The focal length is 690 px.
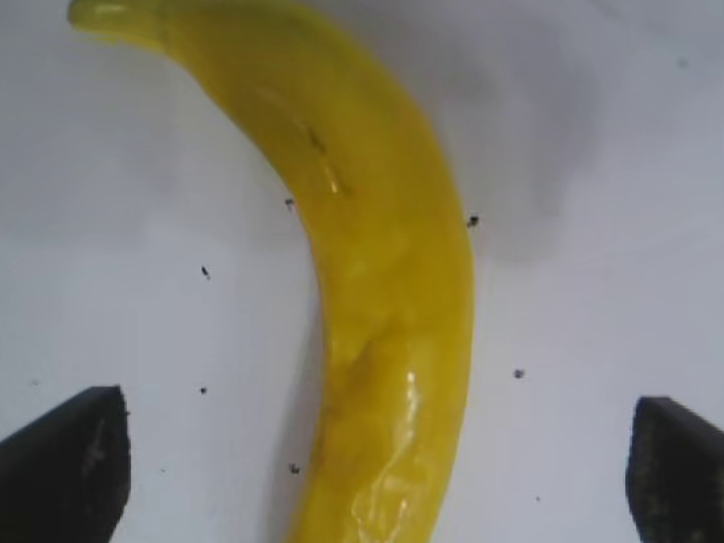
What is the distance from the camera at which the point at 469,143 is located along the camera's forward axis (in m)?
0.177

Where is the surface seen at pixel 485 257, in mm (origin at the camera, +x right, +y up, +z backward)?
(33, 4, -182)

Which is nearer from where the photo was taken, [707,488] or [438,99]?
[707,488]

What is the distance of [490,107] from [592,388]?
0.081 meters

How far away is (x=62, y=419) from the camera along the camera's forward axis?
103 mm

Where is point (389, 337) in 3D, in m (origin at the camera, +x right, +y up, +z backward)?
(0.006, -0.014, -0.152)

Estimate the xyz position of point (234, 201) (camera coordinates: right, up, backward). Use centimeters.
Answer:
(-3.3, 1.8, -18.0)

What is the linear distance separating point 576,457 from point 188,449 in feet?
0.350

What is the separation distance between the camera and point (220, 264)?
7.21 inches

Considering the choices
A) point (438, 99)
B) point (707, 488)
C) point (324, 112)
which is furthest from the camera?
point (438, 99)

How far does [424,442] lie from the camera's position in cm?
15.7

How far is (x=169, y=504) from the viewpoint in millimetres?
195

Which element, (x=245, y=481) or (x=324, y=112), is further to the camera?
(x=245, y=481)

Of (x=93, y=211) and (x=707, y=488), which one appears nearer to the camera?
(x=707, y=488)

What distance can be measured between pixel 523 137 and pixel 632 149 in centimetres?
2.8

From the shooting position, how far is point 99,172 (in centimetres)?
17.9

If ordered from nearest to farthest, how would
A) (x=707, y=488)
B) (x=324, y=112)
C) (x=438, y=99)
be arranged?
(x=707, y=488)
(x=324, y=112)
(x=438, y=99)

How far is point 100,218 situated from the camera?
18.1 centimetres

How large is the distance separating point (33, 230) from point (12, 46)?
4.6cm

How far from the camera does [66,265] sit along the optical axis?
183mm

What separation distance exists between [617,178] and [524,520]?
98mm

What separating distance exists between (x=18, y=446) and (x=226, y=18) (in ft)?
0.329

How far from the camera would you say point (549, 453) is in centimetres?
19.2
